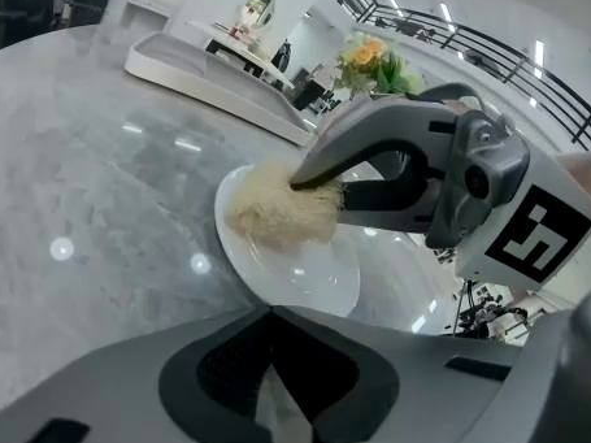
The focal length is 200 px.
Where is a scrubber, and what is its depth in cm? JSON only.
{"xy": [277, 212], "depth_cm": 12.4}
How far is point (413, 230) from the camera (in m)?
0.135
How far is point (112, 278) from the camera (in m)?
0.075
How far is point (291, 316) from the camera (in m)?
0.091
